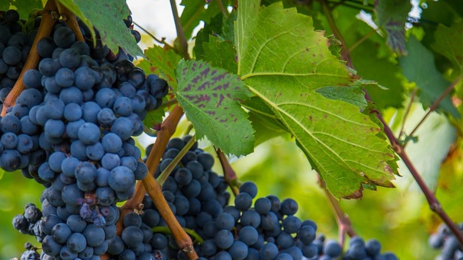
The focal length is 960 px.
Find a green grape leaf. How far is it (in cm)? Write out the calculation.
Pixel: (215, 105)
Edges: (182, 60), (247, 153)
Apparent span = √((247 − 182)² + (153 − 60)²) = 113 px
Actual span ≈ 7.7 cm
Distance = focal length × actual span / apparent span = 960 × 7.7 / 113 = 65.4 cm
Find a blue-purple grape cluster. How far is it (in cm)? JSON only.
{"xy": [76, 143], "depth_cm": 58.6}
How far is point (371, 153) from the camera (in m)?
0.672
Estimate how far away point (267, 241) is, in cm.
74.2
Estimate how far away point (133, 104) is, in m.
0.610
